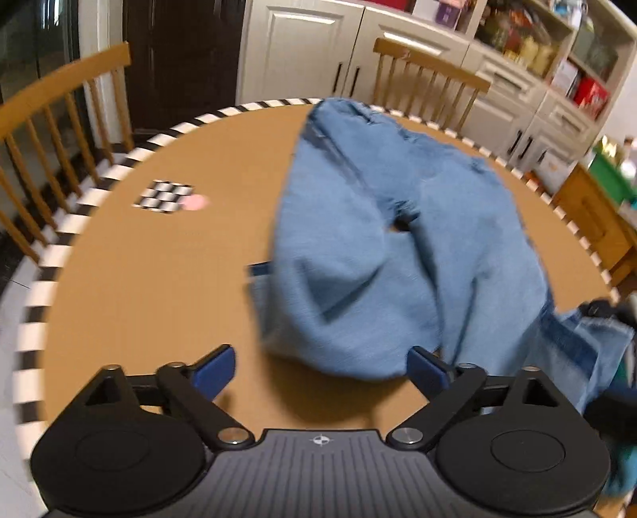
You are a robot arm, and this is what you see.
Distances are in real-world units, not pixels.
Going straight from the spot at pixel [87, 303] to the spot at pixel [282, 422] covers 0.200 m.
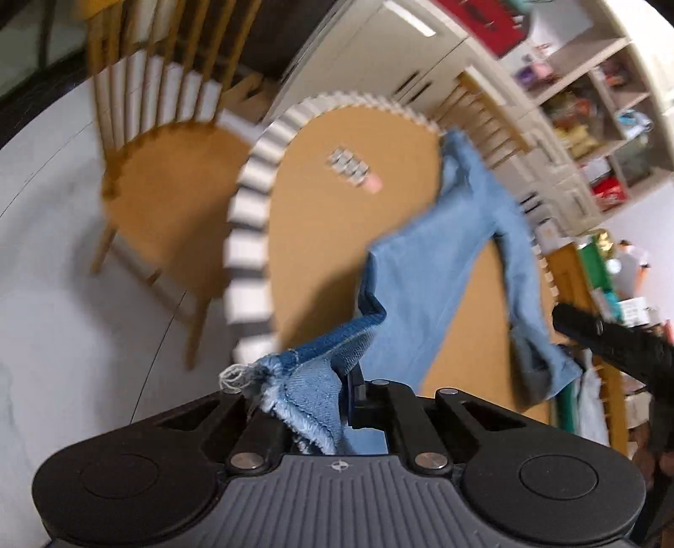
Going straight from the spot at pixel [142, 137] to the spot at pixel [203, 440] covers 0.827 m.
